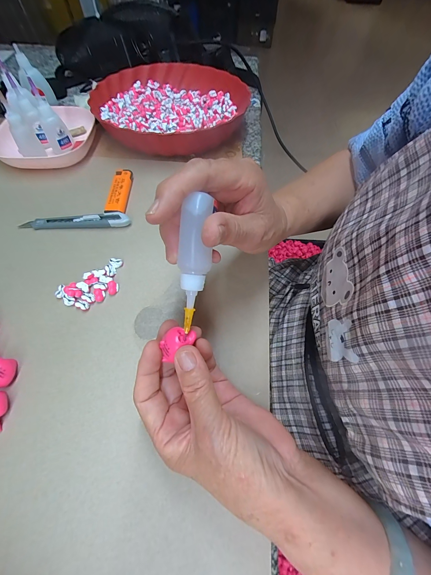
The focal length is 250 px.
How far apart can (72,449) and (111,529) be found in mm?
62

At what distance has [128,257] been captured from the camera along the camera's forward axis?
29.0cm

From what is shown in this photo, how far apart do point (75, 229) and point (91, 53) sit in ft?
1.27

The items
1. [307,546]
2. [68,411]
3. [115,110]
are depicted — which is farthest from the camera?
[115,110]

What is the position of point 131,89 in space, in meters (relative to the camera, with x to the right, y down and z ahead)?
(-0.151, -0.355, 0.446)

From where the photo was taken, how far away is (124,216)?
0.31 metres

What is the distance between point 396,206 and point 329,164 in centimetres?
17.1

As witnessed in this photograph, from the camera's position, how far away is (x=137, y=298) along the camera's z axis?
0.27 meters

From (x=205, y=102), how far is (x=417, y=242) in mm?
474

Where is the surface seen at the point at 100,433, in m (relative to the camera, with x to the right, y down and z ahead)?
(-0.094, 0.119, 0.202)

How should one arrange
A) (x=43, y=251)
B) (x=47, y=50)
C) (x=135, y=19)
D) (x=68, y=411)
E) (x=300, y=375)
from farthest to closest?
(x=47, y=50)
(x=135, y=19)
(x=43, y=251)
(x=300, y=375)
(x=68, y=411)

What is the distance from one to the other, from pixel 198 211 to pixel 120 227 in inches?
7.68

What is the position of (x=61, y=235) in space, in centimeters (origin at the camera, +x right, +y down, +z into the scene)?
(-19.1, -6.5, 30.8)

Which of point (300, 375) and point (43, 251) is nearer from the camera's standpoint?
point (300, 375)

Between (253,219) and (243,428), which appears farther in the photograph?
(253,219)

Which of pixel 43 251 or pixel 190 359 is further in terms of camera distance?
pixel 43 251

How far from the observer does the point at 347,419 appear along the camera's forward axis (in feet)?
0.58

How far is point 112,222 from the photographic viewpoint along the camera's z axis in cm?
30.3

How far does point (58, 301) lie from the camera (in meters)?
0.26

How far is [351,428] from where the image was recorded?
0.570ft

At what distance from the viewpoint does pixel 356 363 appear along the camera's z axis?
16.9 cm

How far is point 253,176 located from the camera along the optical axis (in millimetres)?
167

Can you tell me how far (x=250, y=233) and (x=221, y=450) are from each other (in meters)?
0.14
